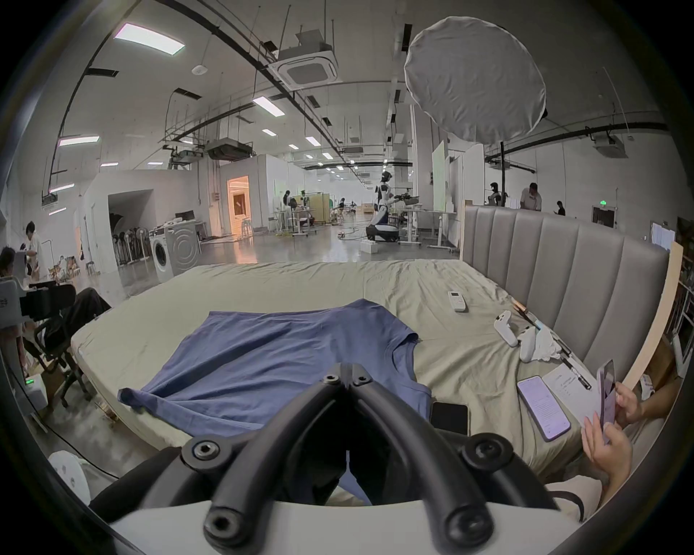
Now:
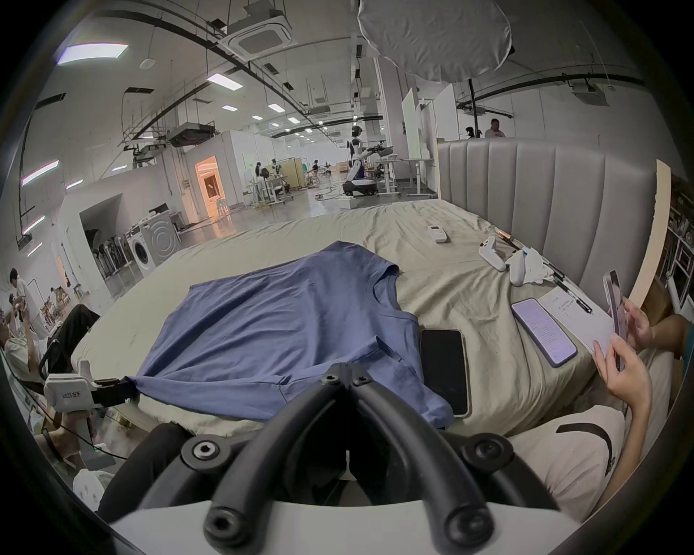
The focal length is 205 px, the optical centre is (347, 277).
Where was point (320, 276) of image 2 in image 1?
[342, 333]
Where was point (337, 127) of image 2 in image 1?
[367, 168]
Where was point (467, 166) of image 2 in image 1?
[492, 233]
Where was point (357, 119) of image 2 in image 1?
[387, 163]
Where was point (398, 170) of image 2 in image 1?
[421, 220]
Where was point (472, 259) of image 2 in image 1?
[487, 333]
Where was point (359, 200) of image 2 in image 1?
[380, 246]
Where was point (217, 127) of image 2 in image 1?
[255, 148]
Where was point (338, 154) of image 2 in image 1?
[364, 195]
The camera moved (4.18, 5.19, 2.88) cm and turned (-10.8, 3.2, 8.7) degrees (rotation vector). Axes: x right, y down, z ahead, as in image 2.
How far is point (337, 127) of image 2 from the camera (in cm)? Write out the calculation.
Match in image 1: (367, 168)
Lens distortion: too large to triangulate
Depth by eye: about 577.3 cm
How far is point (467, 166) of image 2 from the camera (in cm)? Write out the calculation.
Match in image 1: (492, 233)
Lens distortion: too large to triangulate
Depth by eye: about 72.5 cm
